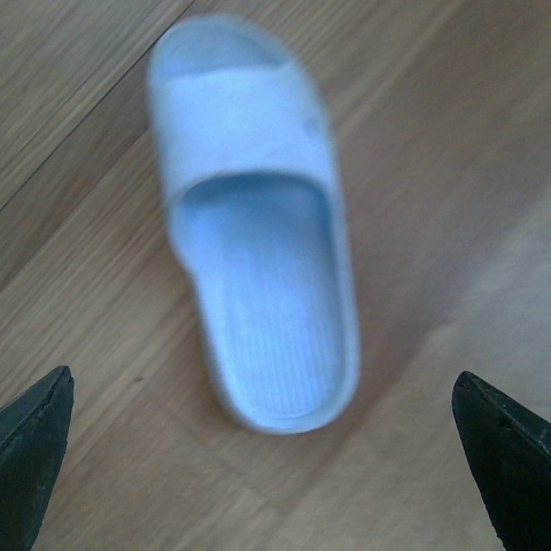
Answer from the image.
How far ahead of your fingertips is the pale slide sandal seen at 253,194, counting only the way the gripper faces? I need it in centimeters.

17.0

